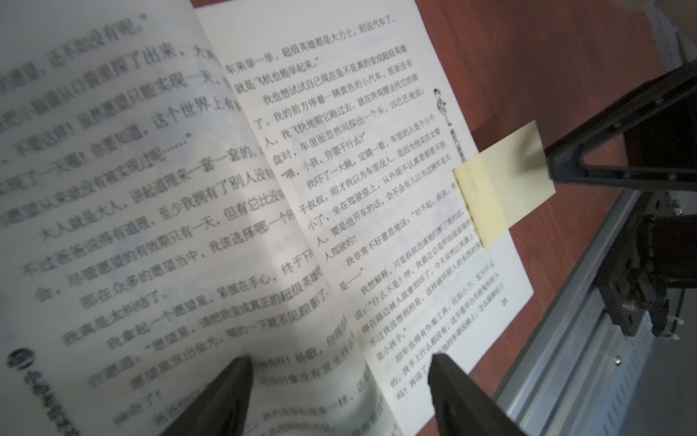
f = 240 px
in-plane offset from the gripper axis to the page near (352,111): 0.004 m to the right, 0.078 m up
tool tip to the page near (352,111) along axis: 0.079 m
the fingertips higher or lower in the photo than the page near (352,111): lower
